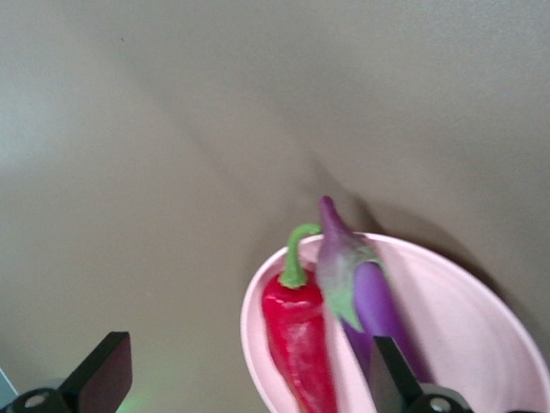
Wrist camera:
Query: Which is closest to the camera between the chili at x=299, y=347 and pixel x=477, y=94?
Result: pixel x=477, y=94
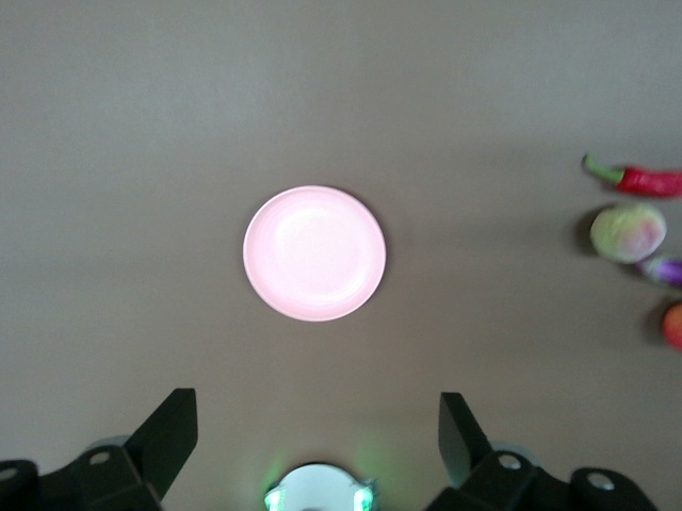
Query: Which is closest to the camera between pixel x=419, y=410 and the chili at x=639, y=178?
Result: the chili at x=639, y=178
